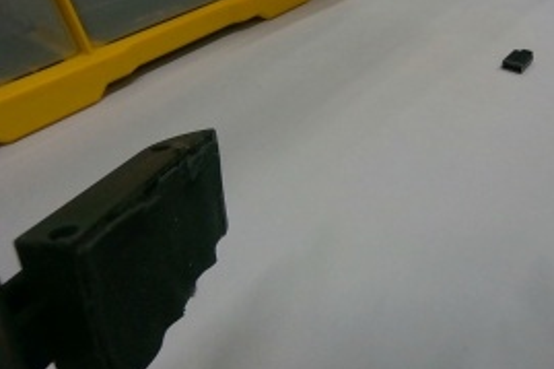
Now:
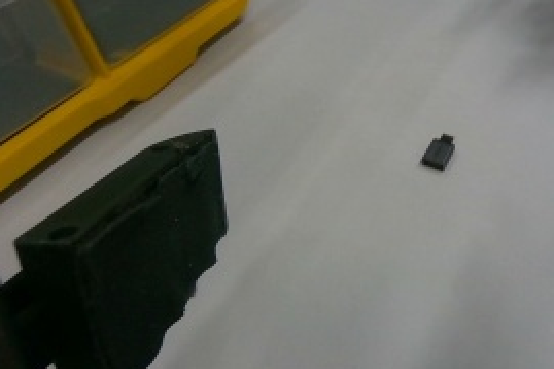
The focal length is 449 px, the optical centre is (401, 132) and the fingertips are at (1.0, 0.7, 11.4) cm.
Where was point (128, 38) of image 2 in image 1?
out of view
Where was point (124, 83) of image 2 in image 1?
out of view
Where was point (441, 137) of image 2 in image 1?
[521, 50]
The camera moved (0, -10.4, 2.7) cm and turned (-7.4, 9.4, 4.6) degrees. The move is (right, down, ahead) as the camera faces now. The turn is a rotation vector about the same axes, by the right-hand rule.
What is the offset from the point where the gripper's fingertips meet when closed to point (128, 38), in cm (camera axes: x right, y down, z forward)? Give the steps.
Match in image 1: out of view, so can't triangulate
Depth ≈ 28.9 cm
Right of the camera ≈ -17.8 cm
Down from the camera ≈ -6.1 cm
From the fingertips = (right, down, depth) - fingertips = (-17.8, -6.1, 28.9) - (1.0, 0.7, 11.4) = (-18.8, -6.8, 17.5) cm
Between the fingers? no
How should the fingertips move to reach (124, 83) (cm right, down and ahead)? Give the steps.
Match in image 1: out of view, so can't triangulate
Depth ≈ 28.2 cm
Right of the camera ≈ -17.6 cm
Down from the camera ≈ -3.1 cm
From the fingertips = (right, down, depth) - fingertips = (-17.6, -3.1, 28.2) - (1.0, 0.7, 11.4) = (-18.6, -3.8, 16.8) cm
Between the fingers? no
